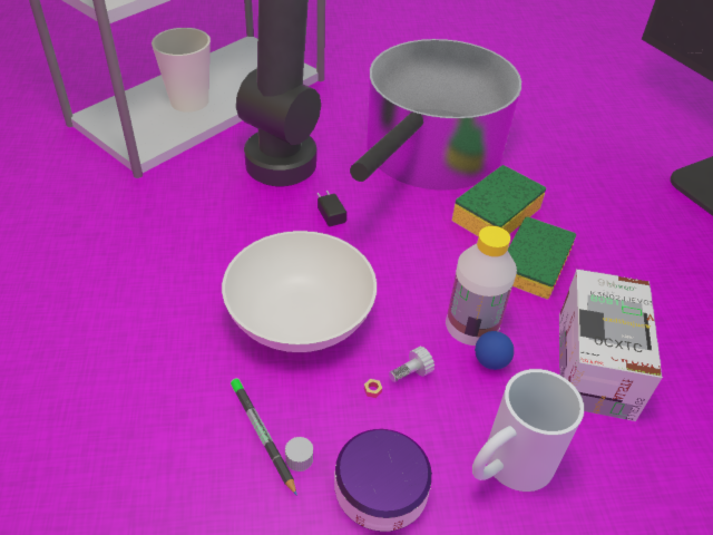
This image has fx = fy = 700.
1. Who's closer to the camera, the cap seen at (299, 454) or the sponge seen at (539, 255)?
The cap, by the look of it.
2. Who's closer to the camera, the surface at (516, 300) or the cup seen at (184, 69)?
The surface at (516, 300), by the look of it.
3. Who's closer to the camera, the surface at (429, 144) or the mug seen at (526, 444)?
The mug seen at (526, 444), by the look of it.
